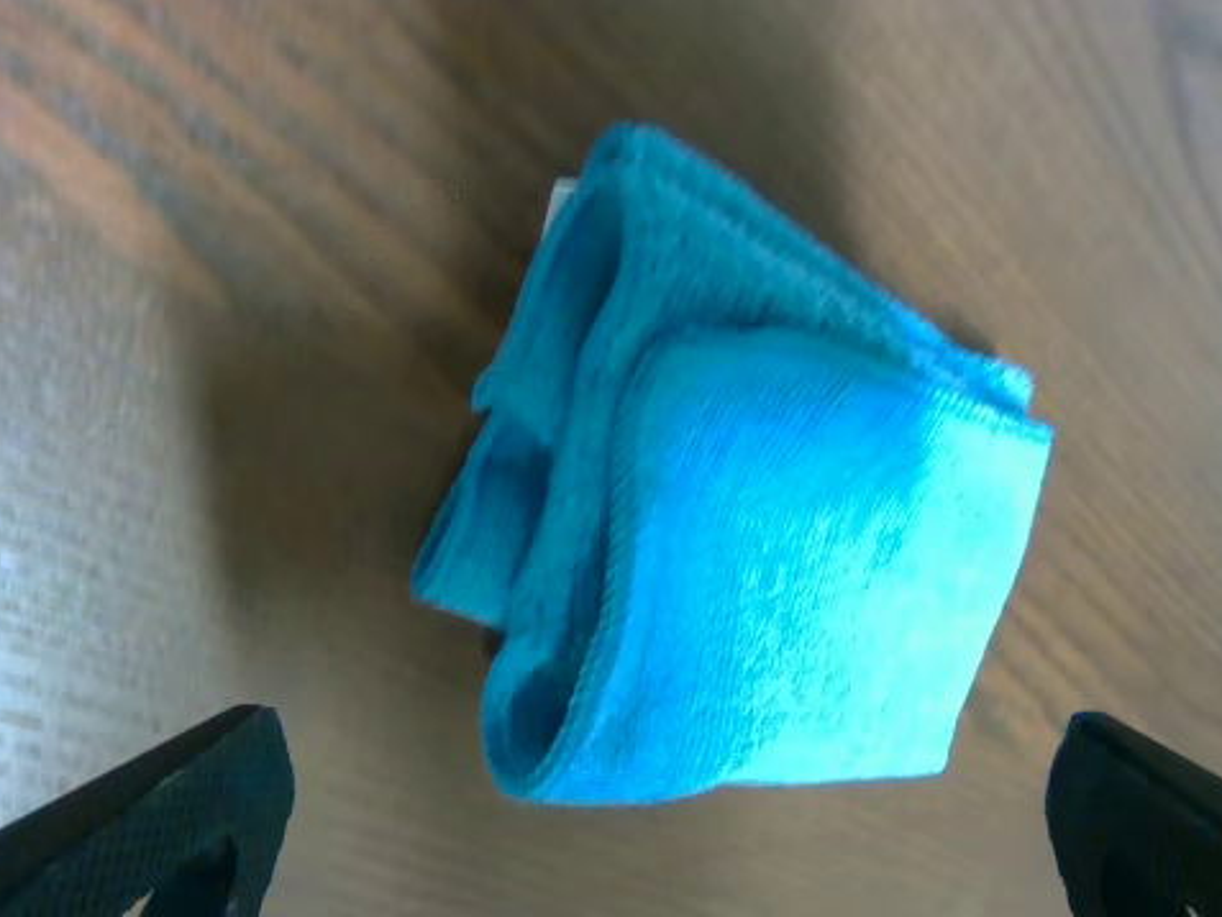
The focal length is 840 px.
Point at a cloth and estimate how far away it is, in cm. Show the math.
Location: (733, 523)
Endpoints: (624, 804), (831, 252)
Apparent size = √((831 − 624)² + (804 − 252)²) = 590 px
Actual size ≈ 12.9 cm
Depth = focal length × actual size ÷ apparent size = 840 × 12.9 ÷ 590 = 18.4 cm
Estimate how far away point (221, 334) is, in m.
0.152
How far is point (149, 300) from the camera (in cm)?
14.5
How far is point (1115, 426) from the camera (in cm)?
30.1
